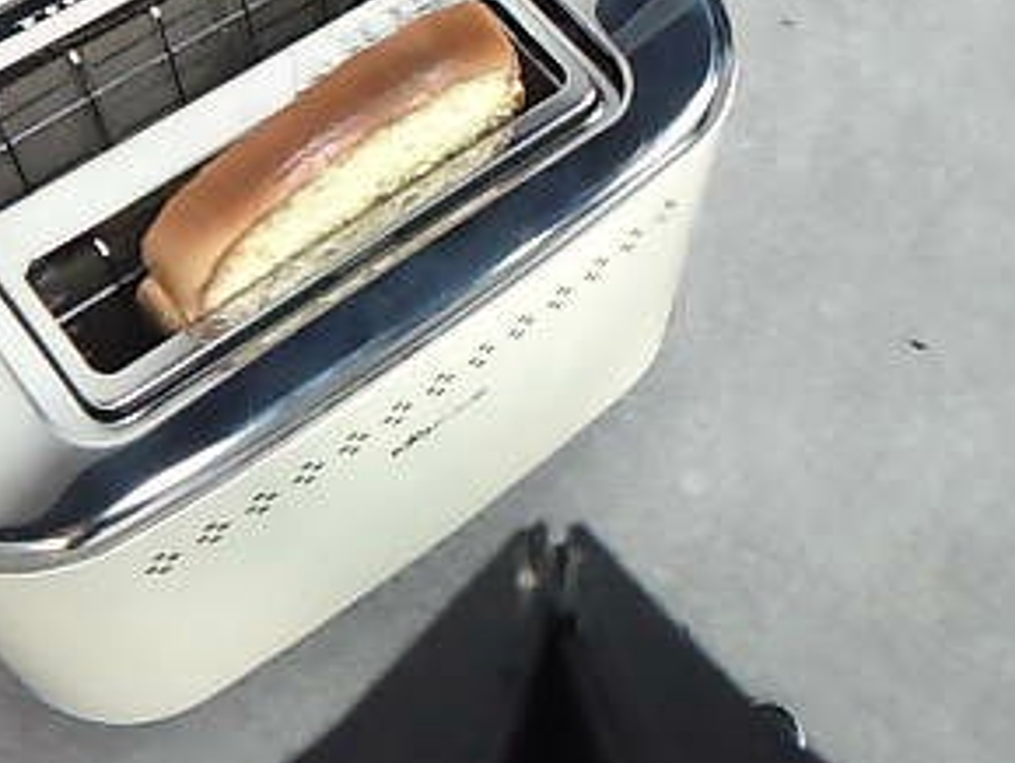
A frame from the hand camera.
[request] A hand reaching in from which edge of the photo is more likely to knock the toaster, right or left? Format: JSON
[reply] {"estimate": "left"}
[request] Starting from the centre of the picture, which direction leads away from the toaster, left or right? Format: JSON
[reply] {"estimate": "right"}
